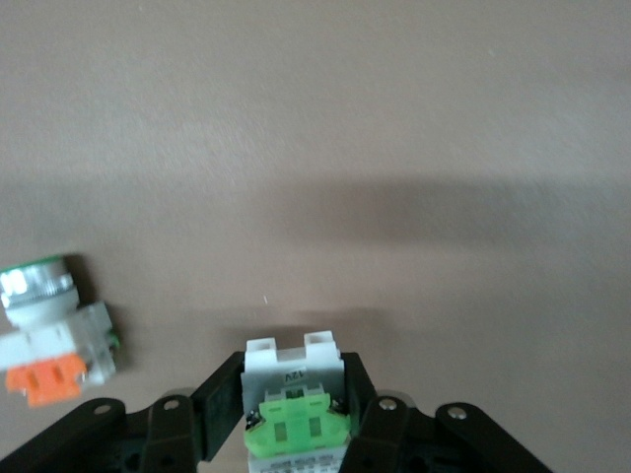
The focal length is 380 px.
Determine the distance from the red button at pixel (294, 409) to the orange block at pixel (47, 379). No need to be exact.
Just about 12cm.
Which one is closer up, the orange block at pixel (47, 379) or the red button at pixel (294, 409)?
Looks like the red button.
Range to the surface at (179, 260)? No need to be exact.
18cm from the camera.
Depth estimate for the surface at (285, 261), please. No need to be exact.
18cm.
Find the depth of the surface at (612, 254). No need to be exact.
Roughly 18cm from the viewpoint.
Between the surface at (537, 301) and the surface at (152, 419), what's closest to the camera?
The nearer one is the surface at (152, 419).
